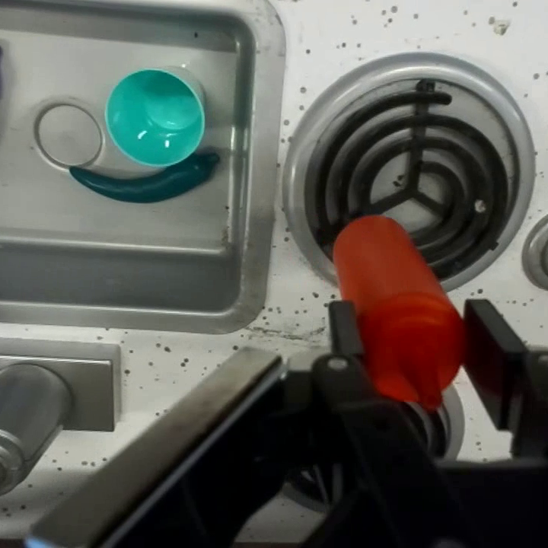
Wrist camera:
Width-wise, the light blue cup located at (x=154, y=107) comes in at 4.9 cm.
The straight-line distance between the red plastic-looking cylindrical sauce bottle located at (x=411, y=324) and the light blue cup located at (x=154, y=107) is 20.5 cm.
The distance between the lens and the light blue cup located at (x=154, y=107) is 29.4 cm.
